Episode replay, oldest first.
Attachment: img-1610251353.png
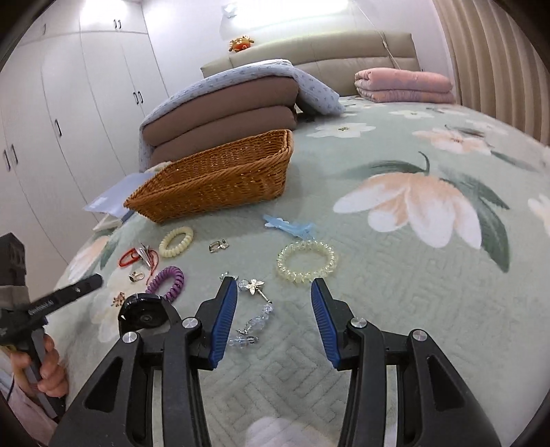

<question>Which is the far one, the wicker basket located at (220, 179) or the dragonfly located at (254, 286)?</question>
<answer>wicker basket</answer>
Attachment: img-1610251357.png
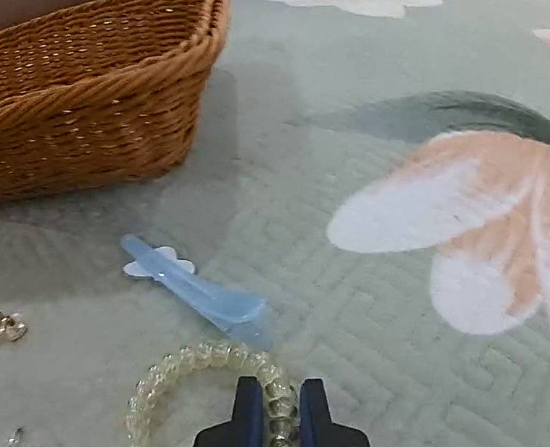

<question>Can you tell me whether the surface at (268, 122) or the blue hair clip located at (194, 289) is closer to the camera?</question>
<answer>blue hair clip located at (194, 289)</answer>
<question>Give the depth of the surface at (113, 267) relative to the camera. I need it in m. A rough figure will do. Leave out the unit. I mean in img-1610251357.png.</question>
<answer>0.17</answer>
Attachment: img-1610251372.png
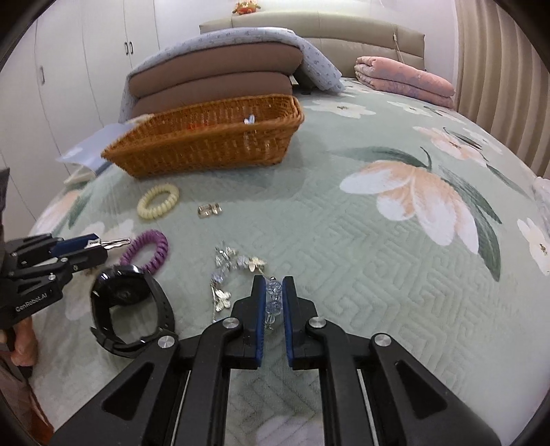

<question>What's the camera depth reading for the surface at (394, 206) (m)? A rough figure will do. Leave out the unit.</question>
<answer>0.19</answer>
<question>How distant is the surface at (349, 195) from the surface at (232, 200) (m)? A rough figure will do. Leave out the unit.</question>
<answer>0.12</answer>
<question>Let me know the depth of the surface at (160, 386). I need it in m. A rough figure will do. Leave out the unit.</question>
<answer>0.04</answer>
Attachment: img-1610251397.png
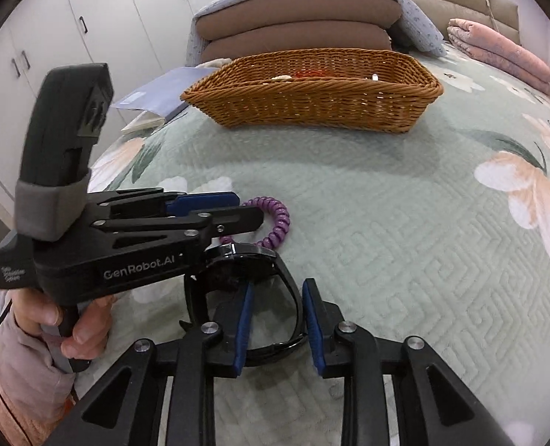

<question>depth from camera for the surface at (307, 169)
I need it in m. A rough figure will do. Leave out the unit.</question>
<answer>0.19</answer>
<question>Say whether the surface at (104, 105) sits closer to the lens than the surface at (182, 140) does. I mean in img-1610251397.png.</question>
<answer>Yes.</answer>
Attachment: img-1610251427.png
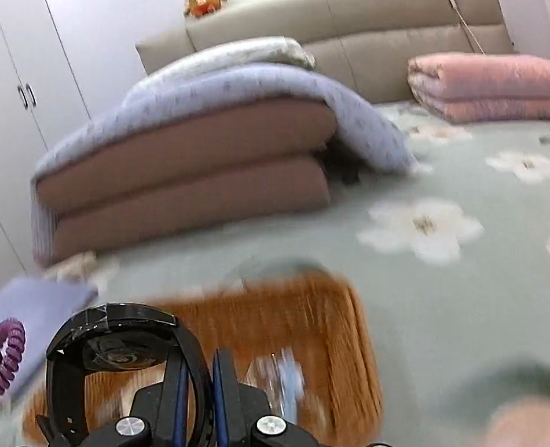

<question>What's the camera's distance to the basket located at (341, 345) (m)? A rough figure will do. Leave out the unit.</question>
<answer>0.28</answer>
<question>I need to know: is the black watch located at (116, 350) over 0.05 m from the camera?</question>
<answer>Yes.</answer>
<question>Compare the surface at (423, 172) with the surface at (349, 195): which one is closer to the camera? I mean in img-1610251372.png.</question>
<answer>surface at (349, 195)</answer>
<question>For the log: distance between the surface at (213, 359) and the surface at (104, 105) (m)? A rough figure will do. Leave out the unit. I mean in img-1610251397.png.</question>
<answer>0.16</answer>
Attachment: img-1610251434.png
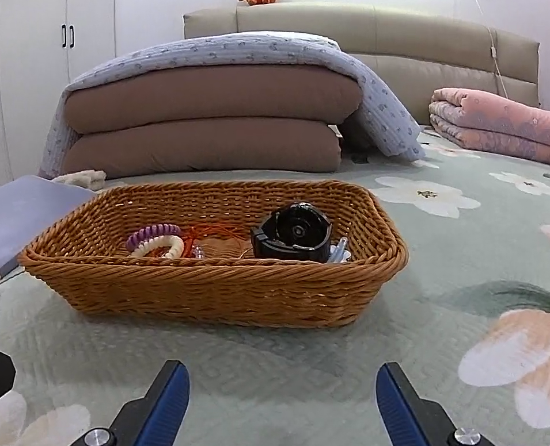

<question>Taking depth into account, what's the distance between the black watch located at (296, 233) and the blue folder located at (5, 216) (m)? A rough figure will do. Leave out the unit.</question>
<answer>0.42</answer>
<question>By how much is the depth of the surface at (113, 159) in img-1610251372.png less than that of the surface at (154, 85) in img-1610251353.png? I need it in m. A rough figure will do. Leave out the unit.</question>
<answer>1.26</answer>
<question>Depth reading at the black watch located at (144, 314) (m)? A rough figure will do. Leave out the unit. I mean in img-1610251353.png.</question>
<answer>0.15</answer>
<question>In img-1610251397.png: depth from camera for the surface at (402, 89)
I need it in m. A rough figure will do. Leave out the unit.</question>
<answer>0.14</answer>
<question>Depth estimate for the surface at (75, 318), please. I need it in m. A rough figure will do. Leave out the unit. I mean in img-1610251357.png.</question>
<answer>0.15</answer>
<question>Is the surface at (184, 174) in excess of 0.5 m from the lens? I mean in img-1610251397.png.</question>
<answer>No.</answer>
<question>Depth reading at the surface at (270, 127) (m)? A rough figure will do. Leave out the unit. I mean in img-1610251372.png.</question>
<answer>0.20</answer>
